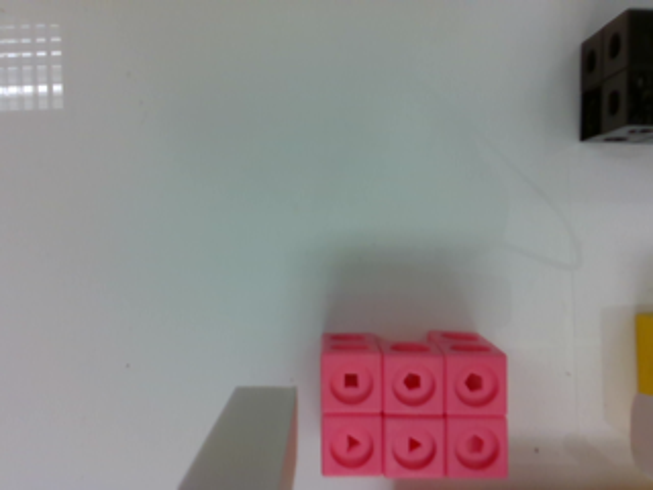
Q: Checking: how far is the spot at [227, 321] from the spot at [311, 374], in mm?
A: About 37 mm
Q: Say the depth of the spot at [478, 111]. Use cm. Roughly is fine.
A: About 24 cm
